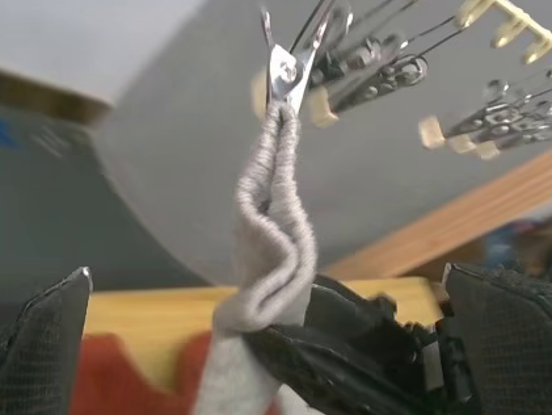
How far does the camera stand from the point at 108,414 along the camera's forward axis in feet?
0.840

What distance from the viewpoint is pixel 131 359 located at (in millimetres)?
296

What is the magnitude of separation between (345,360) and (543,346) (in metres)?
0.093

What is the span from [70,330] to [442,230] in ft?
3.211

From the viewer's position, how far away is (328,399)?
0.545 ft

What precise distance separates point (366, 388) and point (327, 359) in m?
0.017

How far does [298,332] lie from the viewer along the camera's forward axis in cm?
16.3

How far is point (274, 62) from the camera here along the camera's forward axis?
0.541 ft

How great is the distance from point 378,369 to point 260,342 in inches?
1.65

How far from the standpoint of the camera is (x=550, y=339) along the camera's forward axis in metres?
0.075

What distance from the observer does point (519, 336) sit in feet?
0.271

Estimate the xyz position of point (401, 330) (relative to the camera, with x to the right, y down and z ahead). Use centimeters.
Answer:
(4.8, 4.7, 20.2)

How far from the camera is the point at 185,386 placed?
30.9 centimetres

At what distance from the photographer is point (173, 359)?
321 millimetres

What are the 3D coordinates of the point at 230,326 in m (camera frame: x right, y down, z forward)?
(-0.015, 0.037, 0.161)

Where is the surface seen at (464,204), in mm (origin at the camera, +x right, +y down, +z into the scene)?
(341, -5, 972)
